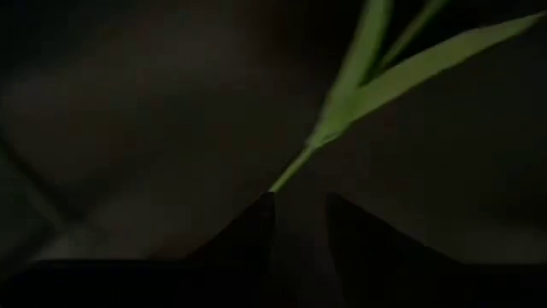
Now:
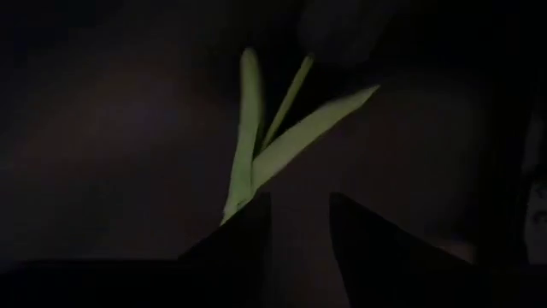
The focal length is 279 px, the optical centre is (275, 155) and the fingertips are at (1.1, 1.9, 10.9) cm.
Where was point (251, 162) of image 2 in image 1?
[356, 90]
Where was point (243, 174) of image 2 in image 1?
[344, 101]
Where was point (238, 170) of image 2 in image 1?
[340, 96]
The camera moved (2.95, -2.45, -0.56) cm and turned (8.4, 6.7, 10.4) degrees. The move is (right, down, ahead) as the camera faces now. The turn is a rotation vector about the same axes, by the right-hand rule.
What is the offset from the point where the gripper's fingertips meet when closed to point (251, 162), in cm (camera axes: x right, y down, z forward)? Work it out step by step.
In image 1: (356, 90)
Lens distortion: small
Without the rotation = (356, 90) rotated by (-8.4, -6.7, -10.4) degrees = (311, 123)
Parallax in x = 311 - 251 = 60 px
Pixels from centre = 311 - 275 = 36 px
Depth = (focal length * move right - pixels from centre * move ahead) / parallax = (279 * 2.95 - 36 * (-0.56)) / 60 = (823.05 - (-20.16)) / 60 = 843.21 / 60 = 14.1 cm
Right of the camera = (x - centre x) * depth / focal length = (251 - 275) * 14.1 / 279 = -1.2 cm
Down from the camera = (y - centre y) * depth / focal length = (162 - 155) * 14.1 / 279 = 0.4 cm
From the fingertips = (right, down, depth) - fingertips = (-1.2, 0.4, 14.1) - (1.1, 1.9, 10.9) = (-2.3, -1.5, 3.2) cm
Between the fingers? no
